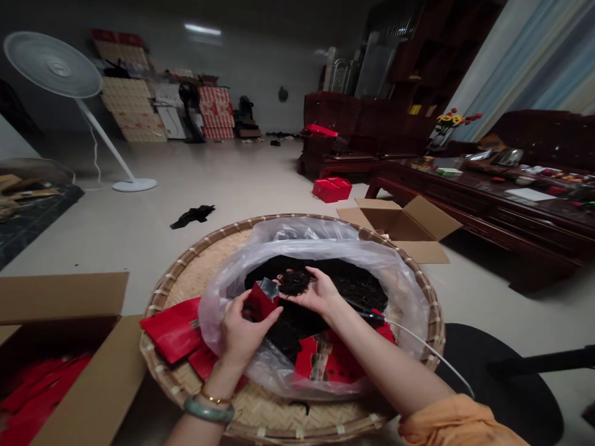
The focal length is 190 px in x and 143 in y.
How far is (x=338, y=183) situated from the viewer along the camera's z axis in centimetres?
183.1

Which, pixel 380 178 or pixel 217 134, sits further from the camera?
pixel 217 134

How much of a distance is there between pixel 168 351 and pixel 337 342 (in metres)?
0.312

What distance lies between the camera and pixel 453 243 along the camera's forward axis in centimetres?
135.9

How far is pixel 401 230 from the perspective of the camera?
1.277 m

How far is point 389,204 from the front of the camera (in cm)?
134.5

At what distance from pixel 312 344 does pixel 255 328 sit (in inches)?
5.28

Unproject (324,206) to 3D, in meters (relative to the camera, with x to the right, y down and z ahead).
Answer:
(0.244, -0.199, 1.741)

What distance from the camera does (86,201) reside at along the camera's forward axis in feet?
5.519

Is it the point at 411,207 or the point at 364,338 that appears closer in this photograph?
the point at 364,338

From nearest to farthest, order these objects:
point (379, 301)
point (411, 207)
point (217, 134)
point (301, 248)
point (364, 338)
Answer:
point (364, 338) < point (301, 248) < point (379, 301) < point (411, 207) < point (217, 134)

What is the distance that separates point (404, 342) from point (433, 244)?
2.342ft

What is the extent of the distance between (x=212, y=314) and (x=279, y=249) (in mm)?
199

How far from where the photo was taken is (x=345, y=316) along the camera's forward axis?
13.25 inches

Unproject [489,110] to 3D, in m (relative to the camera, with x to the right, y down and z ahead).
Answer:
(2.313, -1.803, 2.254)

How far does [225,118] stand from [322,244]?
16.919 feet

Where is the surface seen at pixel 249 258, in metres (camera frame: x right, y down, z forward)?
(-0.100, 0.096, 0.405)

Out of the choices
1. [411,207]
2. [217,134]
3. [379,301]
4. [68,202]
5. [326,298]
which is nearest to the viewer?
[326,298]

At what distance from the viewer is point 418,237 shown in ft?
3.654

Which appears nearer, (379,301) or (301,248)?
(301,248)

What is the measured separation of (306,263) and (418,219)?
90.4 cm

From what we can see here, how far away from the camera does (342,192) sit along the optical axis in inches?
71.39

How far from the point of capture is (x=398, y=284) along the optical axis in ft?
1.623
